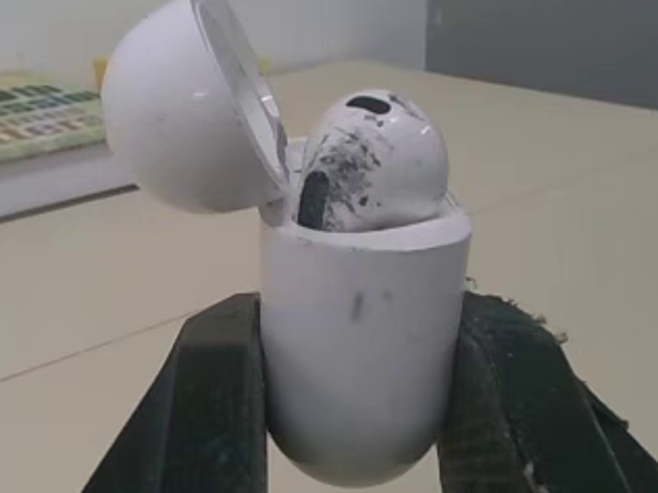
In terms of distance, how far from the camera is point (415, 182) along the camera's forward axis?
7.5cm

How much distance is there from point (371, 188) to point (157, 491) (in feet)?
0.104

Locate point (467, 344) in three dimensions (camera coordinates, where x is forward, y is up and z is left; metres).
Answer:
(0.079, -0.009, -0.013)

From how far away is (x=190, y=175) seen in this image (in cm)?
7.2

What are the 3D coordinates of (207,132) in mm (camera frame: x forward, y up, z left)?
(69, 10, 10)

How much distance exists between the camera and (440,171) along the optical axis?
0.077 meters

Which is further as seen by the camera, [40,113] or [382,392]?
[40,113]

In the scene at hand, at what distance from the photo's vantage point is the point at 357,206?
0.242 ft

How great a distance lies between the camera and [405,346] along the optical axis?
0.247 ft

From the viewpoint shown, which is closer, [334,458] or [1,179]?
[334,458]

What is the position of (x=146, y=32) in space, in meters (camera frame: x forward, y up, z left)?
(0.072, 0.019, 0.016)

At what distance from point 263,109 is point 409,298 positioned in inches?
0.85

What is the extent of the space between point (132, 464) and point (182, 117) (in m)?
0.029

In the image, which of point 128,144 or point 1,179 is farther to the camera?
point 1,179

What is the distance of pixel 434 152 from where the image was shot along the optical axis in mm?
76

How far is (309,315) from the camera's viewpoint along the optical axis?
0.246 feet

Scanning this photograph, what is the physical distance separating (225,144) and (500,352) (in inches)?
1.23

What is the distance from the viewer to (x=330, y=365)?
0.248ft

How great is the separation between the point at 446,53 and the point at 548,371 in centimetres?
88.6

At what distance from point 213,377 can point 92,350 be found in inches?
9.78

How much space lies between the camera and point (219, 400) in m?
0.069
